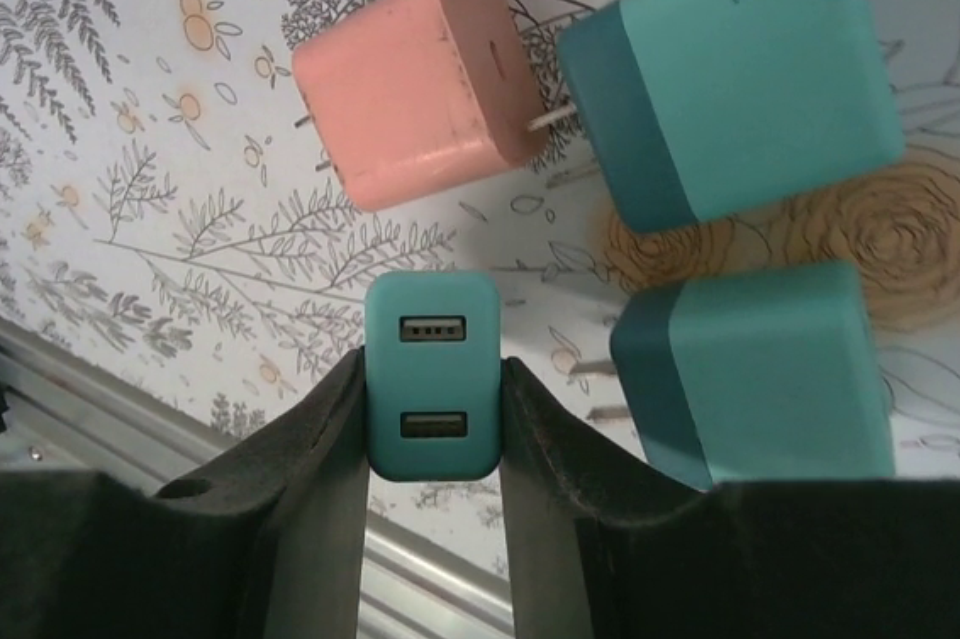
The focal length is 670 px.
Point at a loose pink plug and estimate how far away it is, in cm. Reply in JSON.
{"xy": [416, 83], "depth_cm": 13.2}
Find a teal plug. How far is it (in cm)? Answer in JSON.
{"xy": [431, 372], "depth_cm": 12.8}
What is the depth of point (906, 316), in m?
0.130
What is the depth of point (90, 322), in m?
0.294
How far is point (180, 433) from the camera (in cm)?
29.8
